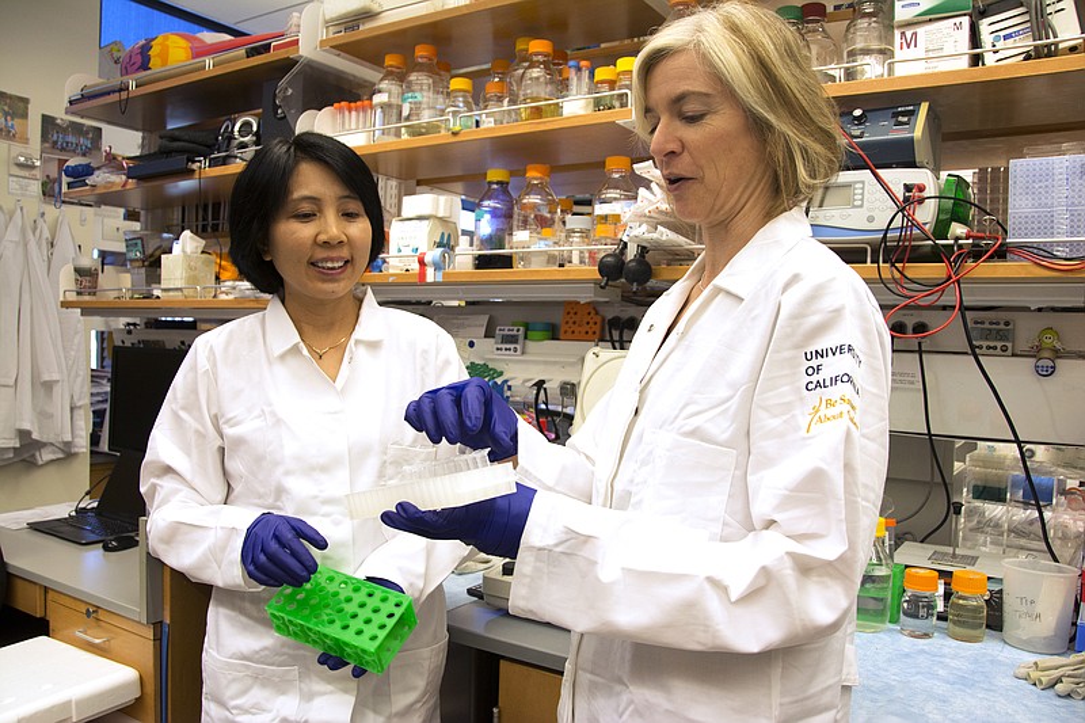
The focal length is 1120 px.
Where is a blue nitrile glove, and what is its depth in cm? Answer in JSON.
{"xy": [471, 521], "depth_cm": 126.8}
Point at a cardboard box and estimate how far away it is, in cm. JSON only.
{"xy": [933, 45], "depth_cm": 176.7}
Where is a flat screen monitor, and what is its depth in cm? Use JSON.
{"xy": [139, 394], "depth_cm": 266.0}
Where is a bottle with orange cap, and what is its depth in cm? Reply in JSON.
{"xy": [422, 94], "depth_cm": 234.4}
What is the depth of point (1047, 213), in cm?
169.3
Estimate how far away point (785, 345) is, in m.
1.215
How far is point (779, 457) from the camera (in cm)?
119.2
